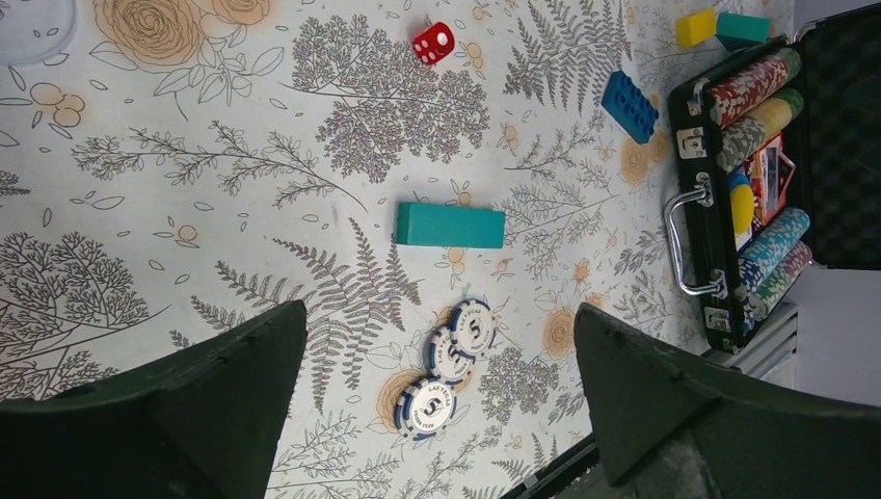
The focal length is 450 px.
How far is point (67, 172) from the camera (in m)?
0.18
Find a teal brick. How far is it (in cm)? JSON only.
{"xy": [742, 30], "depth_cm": 46.0}
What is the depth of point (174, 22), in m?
0.20
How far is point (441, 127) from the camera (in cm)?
28.0
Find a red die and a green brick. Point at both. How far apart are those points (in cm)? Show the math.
Red die: at (435, 42), depth ≈ 25.5 cm
Green brick: at (432, 224), depth ≈ 26.9 cm
Difference in the image plane ≈ 10.3 cm
Depth difference = 26.9 - 25.5 = 1.4 cm
Total distance = sqrt(difference in the image plane^2 + depth difference^2) = sqrt(10.3^2 + 1.4^2) = 10.4 cm
